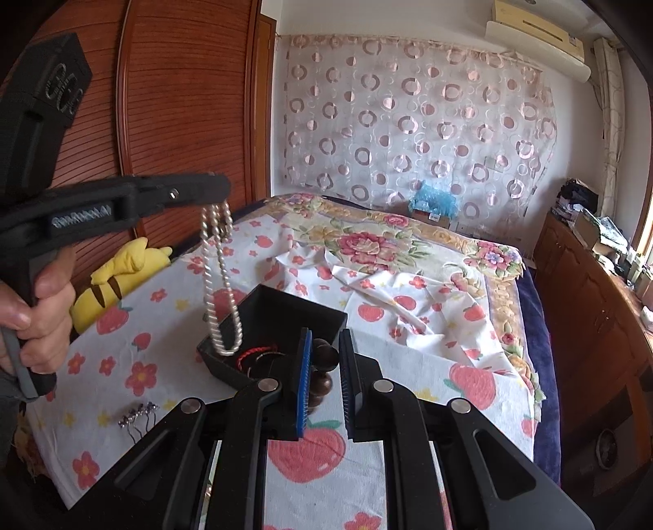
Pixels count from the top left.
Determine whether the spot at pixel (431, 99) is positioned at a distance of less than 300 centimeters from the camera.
Yes.
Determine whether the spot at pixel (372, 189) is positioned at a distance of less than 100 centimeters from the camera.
No.
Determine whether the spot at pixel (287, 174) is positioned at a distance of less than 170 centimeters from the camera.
No.
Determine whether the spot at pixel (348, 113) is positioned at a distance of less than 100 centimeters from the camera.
No.
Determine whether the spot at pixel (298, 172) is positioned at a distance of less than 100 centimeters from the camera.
No.
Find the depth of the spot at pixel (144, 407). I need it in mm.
214 millimeters or so.
